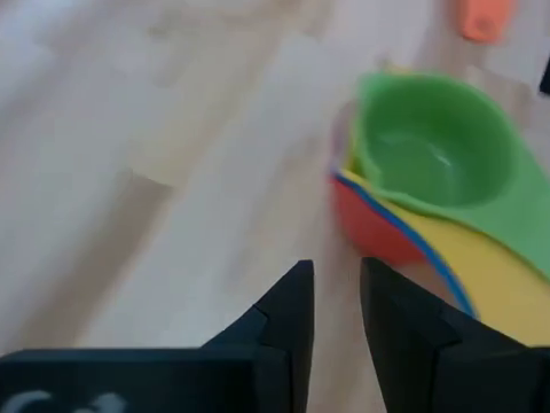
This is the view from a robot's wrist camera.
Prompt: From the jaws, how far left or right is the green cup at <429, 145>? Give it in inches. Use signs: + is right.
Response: 2.2

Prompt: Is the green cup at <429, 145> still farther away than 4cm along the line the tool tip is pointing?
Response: yes

